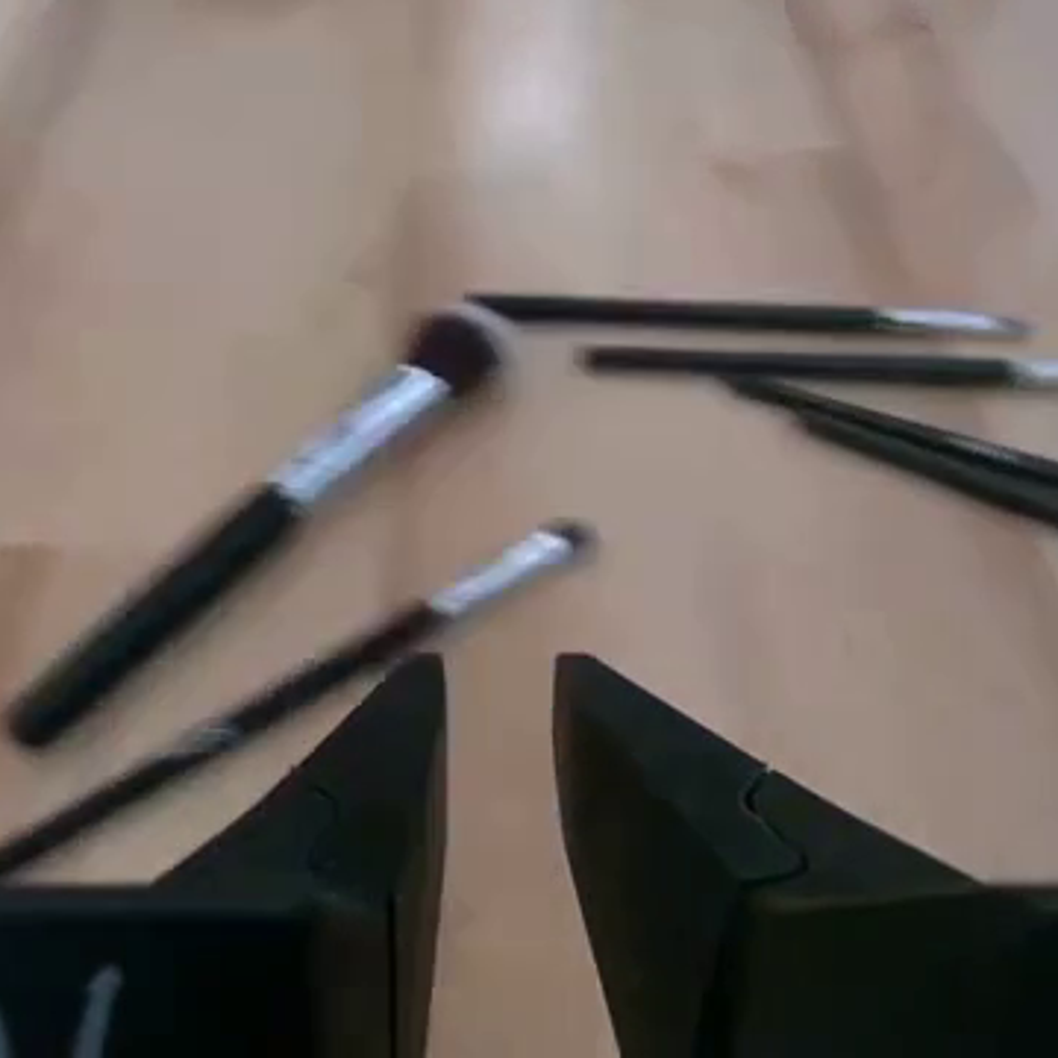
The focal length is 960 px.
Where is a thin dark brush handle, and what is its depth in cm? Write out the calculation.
Position in the image: (157, 615)
Edge pixels: (13, 736), (286, 503)
Size in the image = sqrt((286 - 13)^2 + (736 - 503)^2) = 359 px
Physical size: about 6.7 cm
Distance = focal length * physical size / size in the image = 960 * 6.7 / 359 = 17.9 cm
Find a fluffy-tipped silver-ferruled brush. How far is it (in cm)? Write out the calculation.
Position in the image: (462, 336)
Edge pixels: (29, 745), (493, 316)
Size in the image = sqrt((493 - 29)^2 + (745 - 316)^2) = 632 px
Physical size: about 13.4 cm
Distance = focal length * physical size / size in the image = 960 * 13.4 / 632 = 20.4 cm
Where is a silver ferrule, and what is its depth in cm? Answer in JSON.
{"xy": [339, 451], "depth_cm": 20.4}
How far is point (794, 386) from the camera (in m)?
0.23
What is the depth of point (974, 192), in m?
0.27
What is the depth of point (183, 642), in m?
0.18
